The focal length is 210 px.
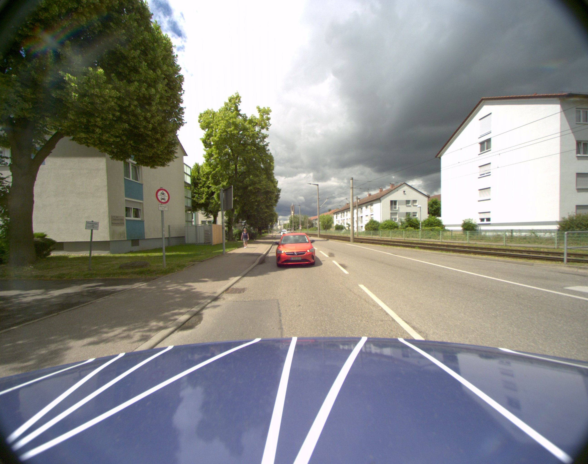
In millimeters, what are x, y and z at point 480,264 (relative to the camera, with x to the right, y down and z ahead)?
(7620, 1237, 8493)

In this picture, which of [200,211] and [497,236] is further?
[200,211]

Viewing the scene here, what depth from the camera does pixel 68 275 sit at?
750cm

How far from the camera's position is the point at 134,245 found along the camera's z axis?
46.5ft

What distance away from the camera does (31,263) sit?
7713 mm

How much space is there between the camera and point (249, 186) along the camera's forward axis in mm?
22770

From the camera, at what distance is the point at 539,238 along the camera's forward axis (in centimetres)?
1568

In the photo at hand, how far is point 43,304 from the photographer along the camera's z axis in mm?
4743

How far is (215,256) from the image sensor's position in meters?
12.1

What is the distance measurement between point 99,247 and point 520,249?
1083 inches

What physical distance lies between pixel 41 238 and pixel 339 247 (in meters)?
17.8

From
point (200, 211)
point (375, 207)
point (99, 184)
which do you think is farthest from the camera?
point (375, 207)

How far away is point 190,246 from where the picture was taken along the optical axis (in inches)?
695

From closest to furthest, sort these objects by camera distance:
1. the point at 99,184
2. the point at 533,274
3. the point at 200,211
the point at 533,274 < the point at 99,184 < the point at 200,211

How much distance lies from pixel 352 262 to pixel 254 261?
5057 millimetres

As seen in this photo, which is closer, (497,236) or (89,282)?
(89,282)

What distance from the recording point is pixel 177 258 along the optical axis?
11561 millimetres

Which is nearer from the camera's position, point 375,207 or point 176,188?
point 176,188

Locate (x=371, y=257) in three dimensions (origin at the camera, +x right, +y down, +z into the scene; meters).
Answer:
(4.31, 1.30, 11.71)

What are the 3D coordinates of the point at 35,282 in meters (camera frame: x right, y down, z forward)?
(-8.43, 1.58, 6.71)

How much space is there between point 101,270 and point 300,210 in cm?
6093

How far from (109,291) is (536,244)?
25.5 meters

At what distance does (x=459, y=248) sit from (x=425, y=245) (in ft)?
9.76
